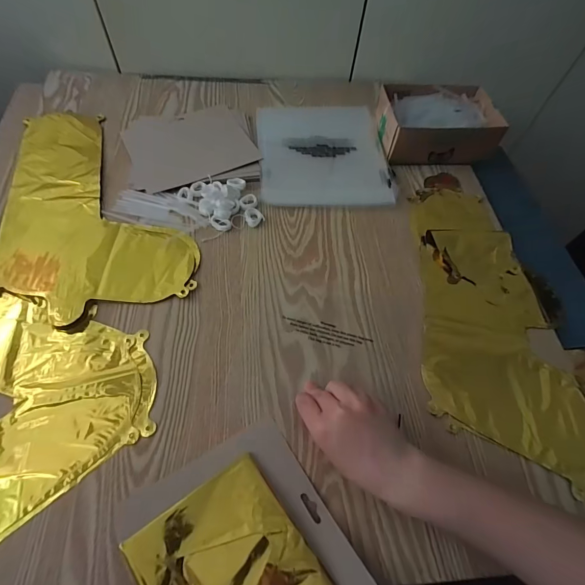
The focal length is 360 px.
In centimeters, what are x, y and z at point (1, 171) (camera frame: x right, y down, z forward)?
(-45.5, -18.9, 54.4)

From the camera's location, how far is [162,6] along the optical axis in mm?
614

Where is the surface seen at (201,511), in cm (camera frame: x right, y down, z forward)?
(-8.2, 19.8, 32.8)

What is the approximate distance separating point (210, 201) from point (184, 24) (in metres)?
0.388

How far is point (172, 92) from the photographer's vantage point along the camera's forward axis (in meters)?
0.674

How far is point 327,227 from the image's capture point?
20.93 inches

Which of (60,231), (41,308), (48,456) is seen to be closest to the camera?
(48,456)

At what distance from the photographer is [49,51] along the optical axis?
51.87 inches

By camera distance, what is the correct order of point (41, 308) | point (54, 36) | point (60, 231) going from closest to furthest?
point (41, 308) < point (60, 231) < point (54, 36)

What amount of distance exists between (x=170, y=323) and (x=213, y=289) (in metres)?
0.069

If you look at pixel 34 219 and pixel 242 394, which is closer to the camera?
pixel 242 394

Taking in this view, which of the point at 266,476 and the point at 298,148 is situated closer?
the point at 266,476

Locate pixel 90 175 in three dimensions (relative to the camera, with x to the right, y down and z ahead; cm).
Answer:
(-31.7, -18.5, 55.1)

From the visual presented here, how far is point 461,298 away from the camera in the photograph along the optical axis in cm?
48.3

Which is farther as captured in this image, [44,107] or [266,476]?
[44,107]

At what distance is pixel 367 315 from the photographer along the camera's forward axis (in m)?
0.463

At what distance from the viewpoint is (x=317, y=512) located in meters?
0.345

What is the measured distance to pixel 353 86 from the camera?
2.482ft

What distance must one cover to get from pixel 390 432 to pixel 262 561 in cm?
15.1

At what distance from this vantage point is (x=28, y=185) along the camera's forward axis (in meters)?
0.523

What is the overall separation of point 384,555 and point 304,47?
2.620 feet

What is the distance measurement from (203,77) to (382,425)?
0.733 m

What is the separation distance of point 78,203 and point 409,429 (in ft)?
1.766
